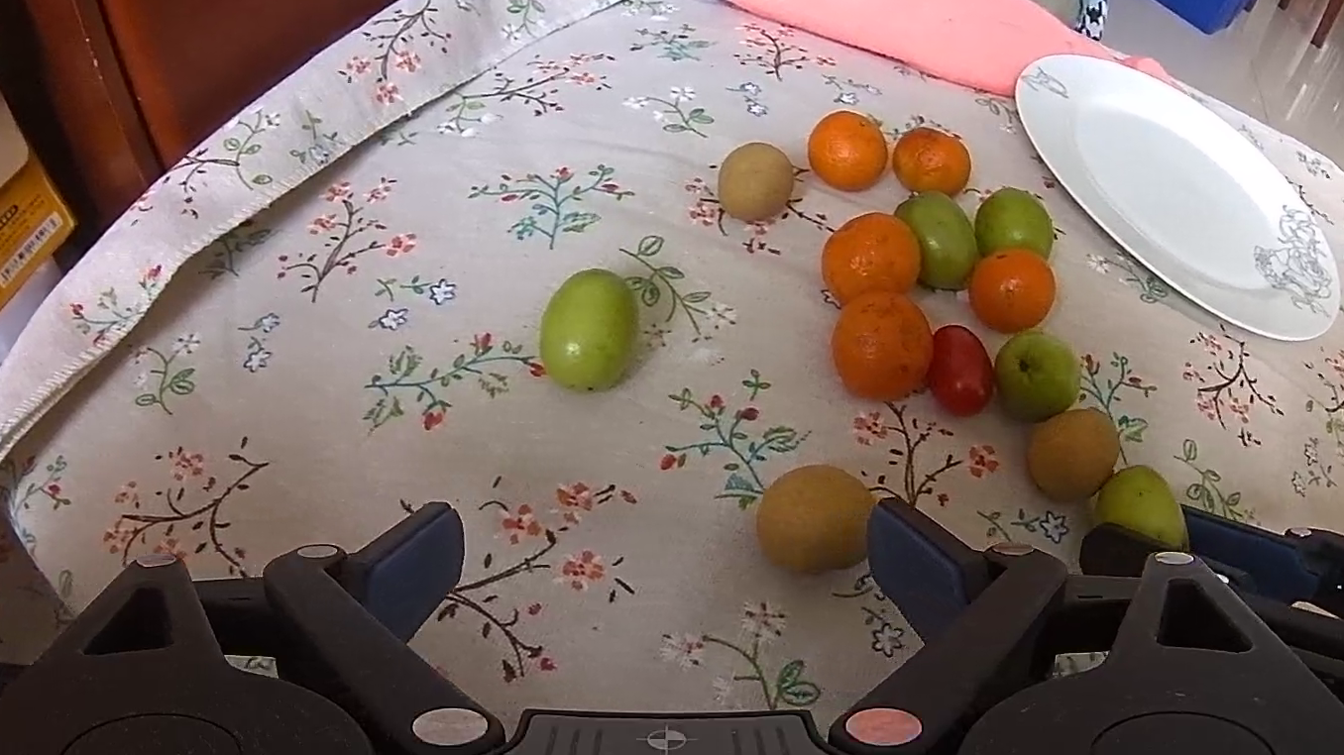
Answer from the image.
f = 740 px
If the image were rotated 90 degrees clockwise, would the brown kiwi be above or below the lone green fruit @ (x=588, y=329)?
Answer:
Below
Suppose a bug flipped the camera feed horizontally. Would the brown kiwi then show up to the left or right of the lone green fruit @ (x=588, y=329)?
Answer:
Left
